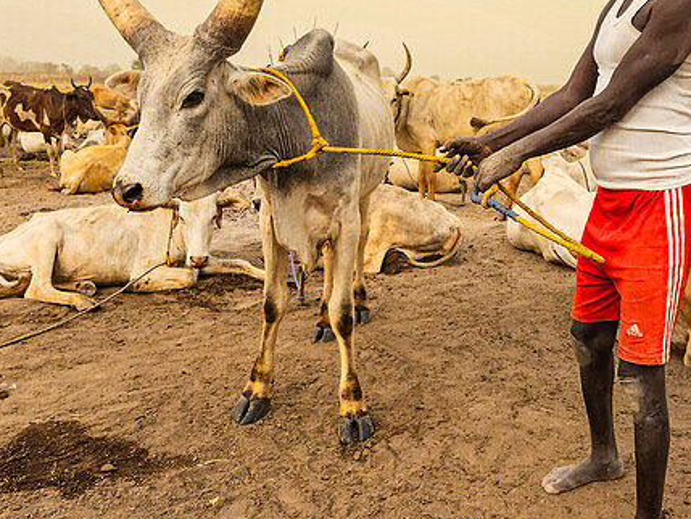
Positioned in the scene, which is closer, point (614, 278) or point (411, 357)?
point (614, 278)

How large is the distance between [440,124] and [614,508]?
9.29 metres

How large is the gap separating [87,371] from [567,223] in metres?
4.90

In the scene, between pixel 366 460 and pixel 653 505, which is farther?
pixel 366 460

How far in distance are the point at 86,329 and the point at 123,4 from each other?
3396 millimetres

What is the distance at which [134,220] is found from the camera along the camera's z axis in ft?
23.9

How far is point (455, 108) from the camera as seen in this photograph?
37.2 ft

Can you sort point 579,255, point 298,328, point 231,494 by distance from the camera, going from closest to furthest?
1. point 579,255
2. point 231,494
3. point 298,328

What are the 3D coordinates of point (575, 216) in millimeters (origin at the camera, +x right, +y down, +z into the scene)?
(2726, -503, 6876)

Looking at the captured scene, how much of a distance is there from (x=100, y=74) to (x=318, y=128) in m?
77.7

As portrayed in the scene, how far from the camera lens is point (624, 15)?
2.28 m

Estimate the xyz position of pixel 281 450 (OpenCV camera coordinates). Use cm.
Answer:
(-30, 107, 383)

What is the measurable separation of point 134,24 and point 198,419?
7.75 ft

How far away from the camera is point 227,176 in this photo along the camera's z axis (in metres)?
3.51

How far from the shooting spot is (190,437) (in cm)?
406

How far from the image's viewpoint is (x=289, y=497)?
3.40 meters

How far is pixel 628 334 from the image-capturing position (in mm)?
2403

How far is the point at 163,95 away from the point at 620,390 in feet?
12.1

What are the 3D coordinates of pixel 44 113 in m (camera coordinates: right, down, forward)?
(-7.69, -4.02, 18.45)

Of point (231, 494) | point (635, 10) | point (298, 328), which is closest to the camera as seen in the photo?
point (635, 10)

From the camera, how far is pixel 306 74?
148 inches

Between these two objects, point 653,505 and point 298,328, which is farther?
point 298,328

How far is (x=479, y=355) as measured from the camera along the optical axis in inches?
192
